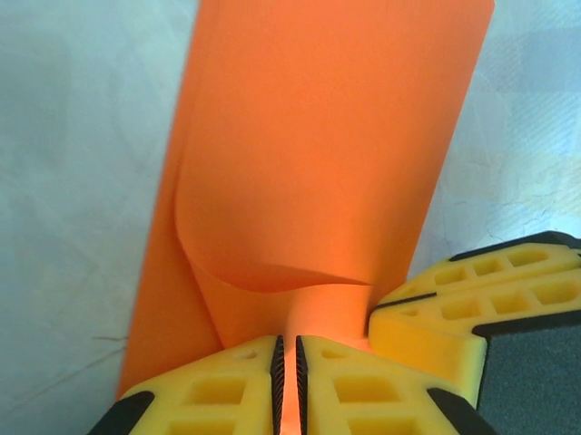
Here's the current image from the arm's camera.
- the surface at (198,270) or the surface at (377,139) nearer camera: the surface at (198,270)
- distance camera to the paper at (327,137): 8.9 cm
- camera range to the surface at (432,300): 10.9 cm
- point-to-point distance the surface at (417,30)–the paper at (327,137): 4.6 cm
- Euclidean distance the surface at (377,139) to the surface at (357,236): 2.9 cm
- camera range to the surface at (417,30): 10.2 cm
